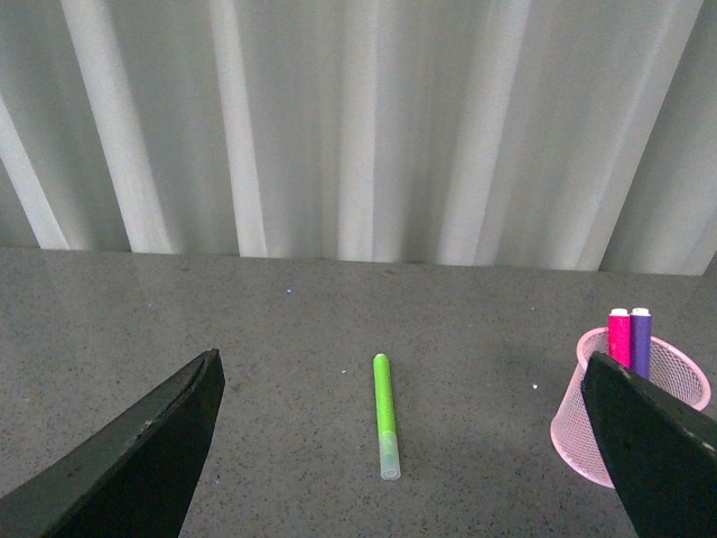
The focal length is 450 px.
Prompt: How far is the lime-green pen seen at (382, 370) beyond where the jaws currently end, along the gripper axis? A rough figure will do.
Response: 27 cm

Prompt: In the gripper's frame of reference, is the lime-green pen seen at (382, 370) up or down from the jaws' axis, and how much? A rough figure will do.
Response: down by 24 cm

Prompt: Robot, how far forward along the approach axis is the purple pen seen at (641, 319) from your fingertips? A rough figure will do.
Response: 21 cm

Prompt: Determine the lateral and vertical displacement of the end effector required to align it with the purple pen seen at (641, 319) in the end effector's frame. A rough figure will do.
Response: right by 21 cm and down by 13 cm

